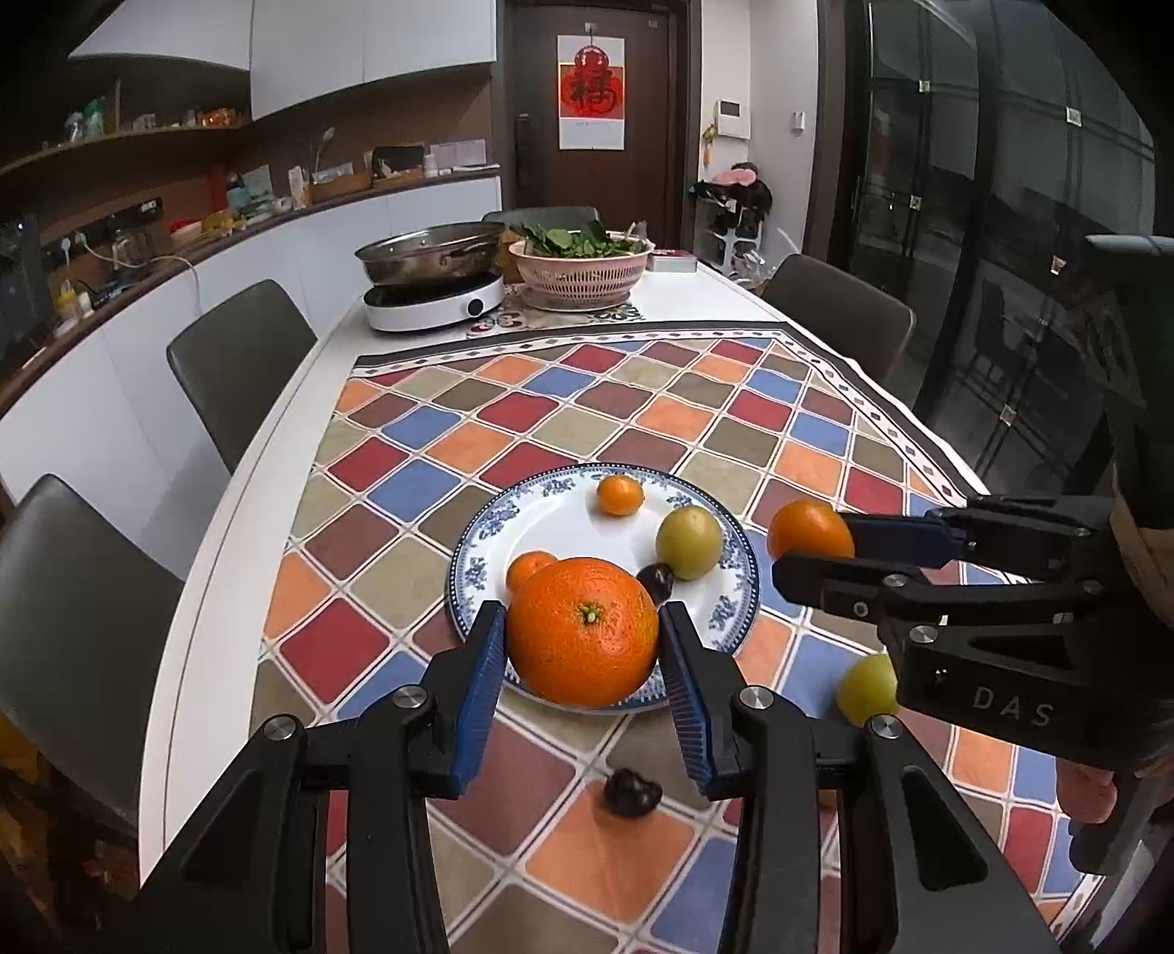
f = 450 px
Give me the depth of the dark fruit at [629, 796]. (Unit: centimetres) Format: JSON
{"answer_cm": 18.7}
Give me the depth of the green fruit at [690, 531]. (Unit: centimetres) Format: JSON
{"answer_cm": 29.1}
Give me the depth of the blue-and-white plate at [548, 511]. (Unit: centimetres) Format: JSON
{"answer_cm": 36.0}
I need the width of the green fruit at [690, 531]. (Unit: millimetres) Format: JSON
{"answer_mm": 47}
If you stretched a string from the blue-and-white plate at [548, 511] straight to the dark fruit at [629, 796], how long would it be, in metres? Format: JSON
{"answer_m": 0.226}
